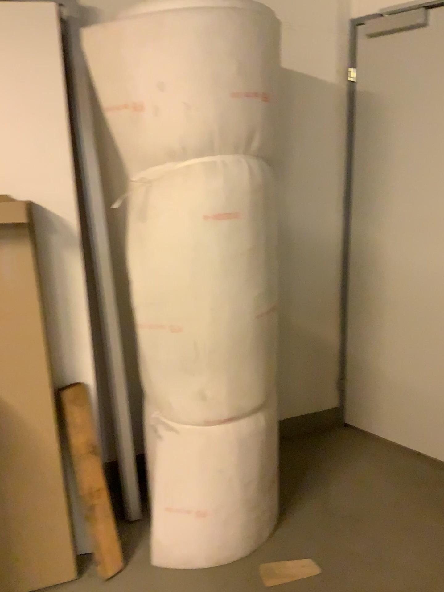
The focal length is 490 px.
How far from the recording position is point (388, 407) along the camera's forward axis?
8.52 ft

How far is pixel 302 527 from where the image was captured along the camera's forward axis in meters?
2.08

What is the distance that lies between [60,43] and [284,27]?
1.00 metres

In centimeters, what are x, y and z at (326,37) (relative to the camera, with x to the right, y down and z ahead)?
(49, -119, 232)

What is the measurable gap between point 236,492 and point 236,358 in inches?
21.8

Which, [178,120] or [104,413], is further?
[104,413]

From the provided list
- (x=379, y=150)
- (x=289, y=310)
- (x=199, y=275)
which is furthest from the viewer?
(x=289, y=310)

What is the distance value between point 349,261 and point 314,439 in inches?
39.4

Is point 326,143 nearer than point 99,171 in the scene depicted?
No

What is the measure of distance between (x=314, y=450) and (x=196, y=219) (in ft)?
5.30

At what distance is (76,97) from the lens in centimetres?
186

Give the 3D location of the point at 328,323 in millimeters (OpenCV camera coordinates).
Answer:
(596, 190, 2740)

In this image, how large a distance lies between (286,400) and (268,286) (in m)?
1.16

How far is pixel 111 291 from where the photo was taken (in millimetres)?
2230

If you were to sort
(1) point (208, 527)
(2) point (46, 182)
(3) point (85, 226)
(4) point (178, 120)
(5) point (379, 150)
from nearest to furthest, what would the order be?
(4) point (178, 120) < (2) point (46, 182) < (1) point (208, 527) < (3) point (85, 226) < (5) point (379, 150)

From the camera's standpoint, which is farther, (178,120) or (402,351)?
(402,351)

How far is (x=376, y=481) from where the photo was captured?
2365mm

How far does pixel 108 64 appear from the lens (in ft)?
4.96

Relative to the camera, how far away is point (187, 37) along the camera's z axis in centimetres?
145

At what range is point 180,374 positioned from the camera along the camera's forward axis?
5.68ft

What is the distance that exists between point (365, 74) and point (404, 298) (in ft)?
3.53

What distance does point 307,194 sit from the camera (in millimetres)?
2494

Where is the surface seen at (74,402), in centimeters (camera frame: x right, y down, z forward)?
(-55, 42, 185)
